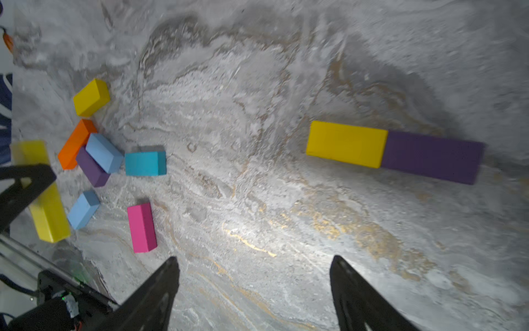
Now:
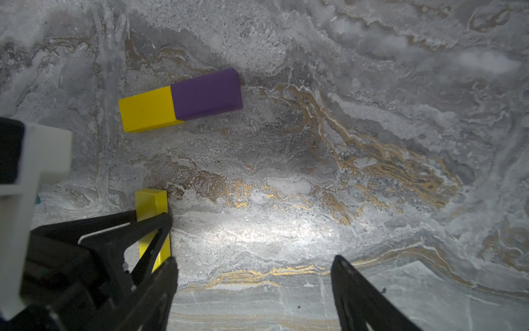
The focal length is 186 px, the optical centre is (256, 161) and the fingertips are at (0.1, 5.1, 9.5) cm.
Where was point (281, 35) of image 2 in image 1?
out of view
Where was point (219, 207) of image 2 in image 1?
[379, 267]
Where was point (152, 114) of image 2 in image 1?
[351, 150]
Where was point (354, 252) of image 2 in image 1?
out of view
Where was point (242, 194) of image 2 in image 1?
[417, 268]
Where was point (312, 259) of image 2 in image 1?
out of view
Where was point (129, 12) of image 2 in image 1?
[349, 33]
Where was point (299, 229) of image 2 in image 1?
out of view
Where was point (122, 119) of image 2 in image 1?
[307, 139]
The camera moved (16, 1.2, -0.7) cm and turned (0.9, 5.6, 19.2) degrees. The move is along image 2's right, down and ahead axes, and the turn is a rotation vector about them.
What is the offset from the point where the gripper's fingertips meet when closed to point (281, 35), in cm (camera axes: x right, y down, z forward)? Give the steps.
Same point in image 1: out of view, so can't triangulate
Estimated depth ~ 16.1 cm
Right of the camera ~ 2.2 cm
Down from the camera ~ -10.3 cm
From the fingertips = (right, down, depth) - fingertips = (2.2, -10.3, 16.1) - (0.1, 5.1, 9.5) = (2.1, -15.4, 6.6) cm
Between the fingers? no
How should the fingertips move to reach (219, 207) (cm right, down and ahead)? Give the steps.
Same point in image 1: (379, 267)
Lens distortion: small
Without the rotation = (379, 267) rotated by (-0.9, -5.6, -19.2) degrees = (382, 223)
Parallax in x = 382 - 219 = 163 px
Pixels from centre = 382 - 256 = 126 px
Depth = (focal length * move right - pixels from centre * move ahead) / parallax = (186 * 16 - 126 * (-0.7)) / 163 = (2976 - (-88.2)) / 163 = 3064.2 / 163 = 18.8 cm
Right of the camera ~ -3.8 cm
Down from the camera ~ 4.3 cm
From the fingertips = (right, down, depth) - fingertips = (-3.8, 4.3, 18.8) - (0.1, 5.1, 9.5) = (-3.9, -0.8, 9.3) cm
Between the fingers? no
